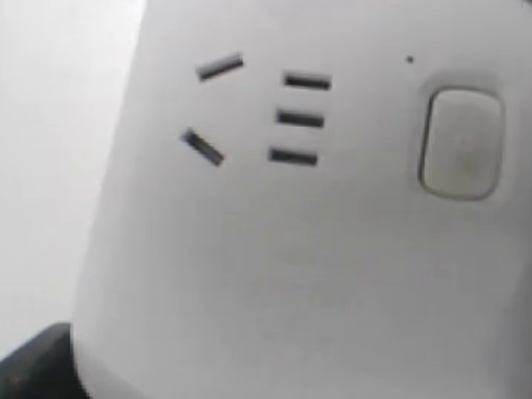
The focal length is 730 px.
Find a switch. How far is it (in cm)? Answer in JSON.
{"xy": [462, 157], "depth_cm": 10.7}
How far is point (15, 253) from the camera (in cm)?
14.3
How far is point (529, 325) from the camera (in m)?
0.103
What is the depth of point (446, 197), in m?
0.106
